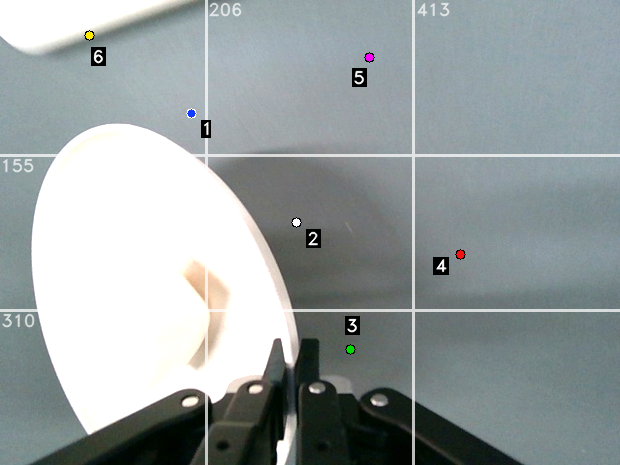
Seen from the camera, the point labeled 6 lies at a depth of 264 millimetres.
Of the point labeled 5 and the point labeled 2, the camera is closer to the point labeled 5.
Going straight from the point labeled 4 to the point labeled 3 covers 110 millimetres.
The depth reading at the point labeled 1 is 264 millimetres.
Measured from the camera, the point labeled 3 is 290 millimetres away.
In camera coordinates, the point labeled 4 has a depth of 254 millimetres.
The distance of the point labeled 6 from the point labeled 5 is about 199 millimetres.
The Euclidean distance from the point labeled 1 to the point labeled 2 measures 107 millimetres.
